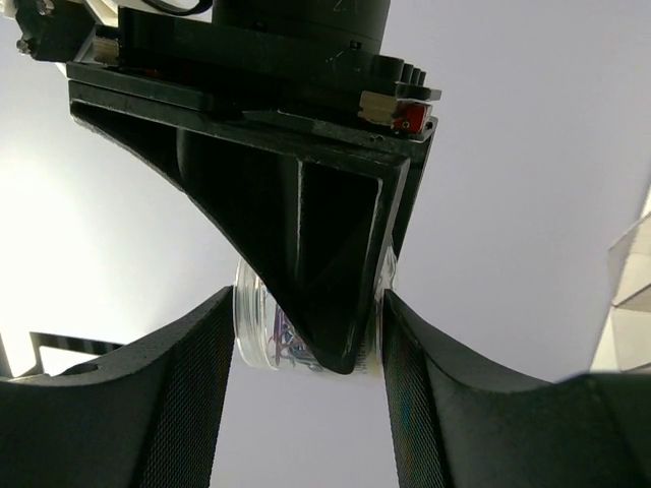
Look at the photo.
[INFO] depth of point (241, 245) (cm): 12.6
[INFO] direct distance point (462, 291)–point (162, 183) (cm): 53.8
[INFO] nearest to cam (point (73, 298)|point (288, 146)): point (288, 146)
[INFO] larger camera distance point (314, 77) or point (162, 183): point (162, 183)
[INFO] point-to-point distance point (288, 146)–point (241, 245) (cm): 4.0
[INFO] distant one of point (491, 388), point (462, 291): point (462, 291)
